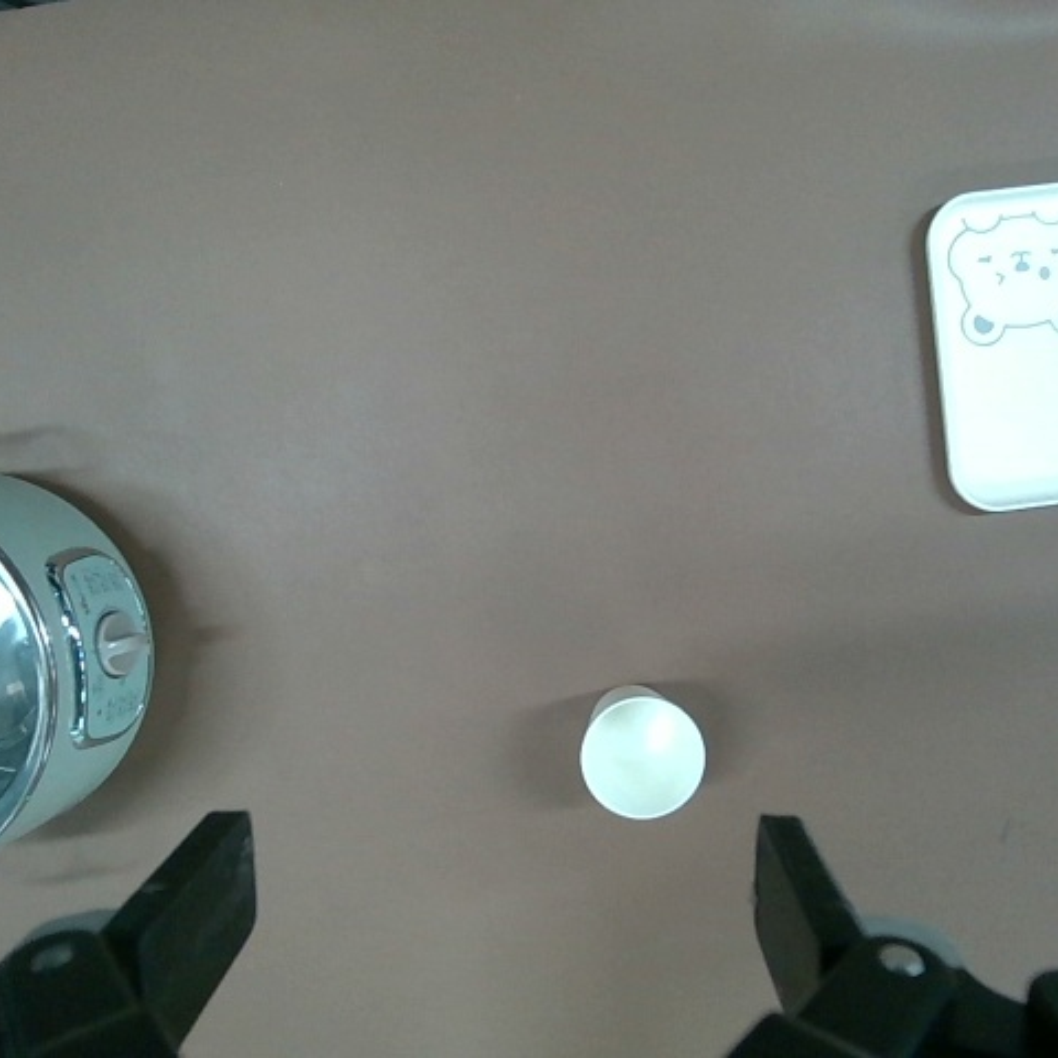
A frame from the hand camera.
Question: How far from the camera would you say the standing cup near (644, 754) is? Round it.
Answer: about 53 cm

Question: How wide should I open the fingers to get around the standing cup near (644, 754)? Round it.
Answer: about 8 cm

